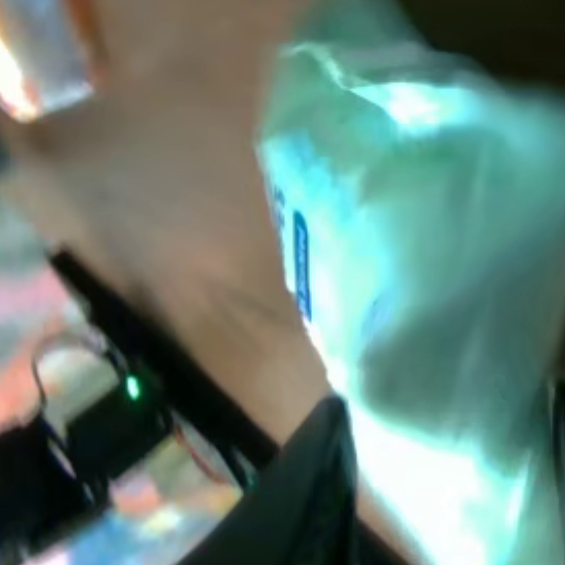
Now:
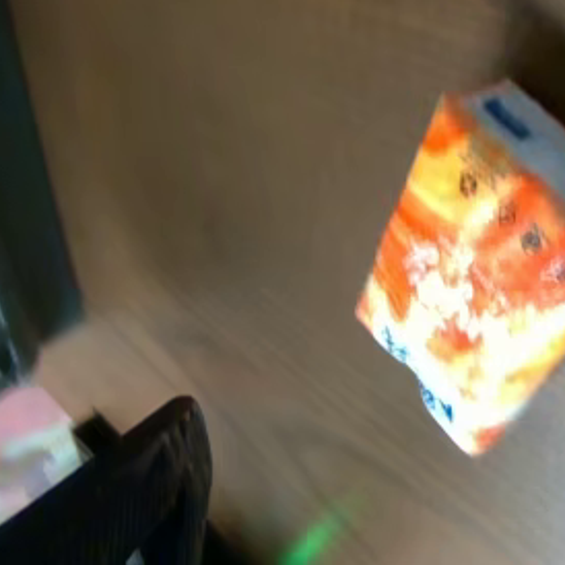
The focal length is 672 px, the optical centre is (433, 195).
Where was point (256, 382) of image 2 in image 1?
[74, 161]
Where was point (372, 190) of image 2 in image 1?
out of view
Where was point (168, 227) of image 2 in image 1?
out of view
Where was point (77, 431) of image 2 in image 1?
[56, 261]
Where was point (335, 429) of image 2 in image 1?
[110, 181]
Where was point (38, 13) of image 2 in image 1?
out of view
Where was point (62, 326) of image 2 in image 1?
out of view
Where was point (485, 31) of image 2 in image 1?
out of view
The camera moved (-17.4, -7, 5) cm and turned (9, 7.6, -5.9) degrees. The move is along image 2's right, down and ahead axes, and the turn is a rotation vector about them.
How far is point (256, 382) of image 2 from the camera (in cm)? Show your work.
In image 1: (74, 161)
Lens distortion: small
With the camera's turn undone = (74, 161) rotated by (-9, -7.6, 5.9) degrees = (-50, 224)
Parallax in x = -50 - 256 = -306 px
Pixels from centre = -50 - 433 = -483 px
Depth = (focal length * move right - pixels from centre * move ahead) / parallax = (672 * (-17.4) - (-483) * 5) / (-306) = (-11692.8 - (-2415)) / (-306) = -9277.8 / (-306) = 30.3 cm
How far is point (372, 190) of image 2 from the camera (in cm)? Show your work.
In image 1: out of view, so can't triangulate
Depth by eye ~ 19.8 cm
